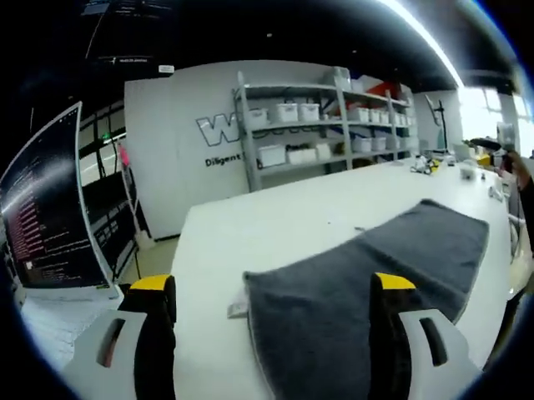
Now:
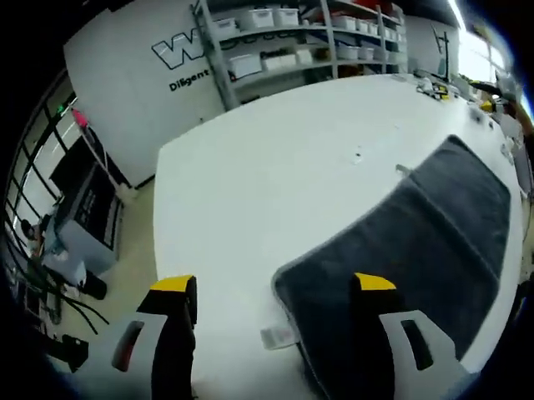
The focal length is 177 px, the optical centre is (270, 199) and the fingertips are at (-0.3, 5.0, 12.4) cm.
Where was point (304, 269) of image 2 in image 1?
[267, 275]
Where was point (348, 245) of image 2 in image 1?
[301, 268]
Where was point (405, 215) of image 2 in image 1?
[349, 255]
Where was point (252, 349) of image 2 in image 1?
[217, 316]
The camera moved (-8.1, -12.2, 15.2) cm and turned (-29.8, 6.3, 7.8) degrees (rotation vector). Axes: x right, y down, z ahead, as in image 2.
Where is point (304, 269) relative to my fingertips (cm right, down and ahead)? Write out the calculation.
In image 1: (267, 275)
Lens distortion: small
Corrected for the turn = (267, 275) rotated by (29.8, -6.3, -7.8) degrees = (252, 180)
Disparity in y = 180 - 269 = -89 px
Pixels from centre = 180 - 199 = -19 px
Depth = (focal length · move down - pixels from centre · move ahead) / disparity = (177 · (-12.2) - (-19) · 15.2) / (-89) = (-2159.4 - (-288.8)) / (-89) = -1870.6 / (-89) = 21.0 cm
Right of the camera ≈ 4.3 cm
Down from the camera ≈ 8.9 cm
From the fingertips = (right, down, depth) - fingertips = (4.3, 8.9, 21.0) - (-0.3, 5.0, 12.4) = (4.6, 3.9, 8.6) cm
Between the fingers? no
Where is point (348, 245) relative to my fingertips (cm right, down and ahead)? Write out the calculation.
In image 1: (301, 268)
Lens distortion: small
Corrected for the turn = (301, 268) rotated by (29.8, -6.3, -7.8) degrees = (282, 169)
Disparity in y = 169 - 245 = -76 px
Pixels from centre = 169 - 199 = -30 px
Depth = (focal length · move down - pixels from centre · move ahead) / disparity = (177 · (-12.2) - (-30) · 15.2) / (-76) = (-2159.4 - (-456)) / (-76) = -1703.4 / (-76) = 22.4 cm
Right of the camera ≈ 10.9 cm
Down from the camera ≈ 6.4 cm
From the fingertips = (right, down, depth) - fingertips = (10.9, 6.4, 22.4) - (-0.3, 5.0, 12.4) = (11.2, 1.4, 10.0) cm
Between the fingers? no
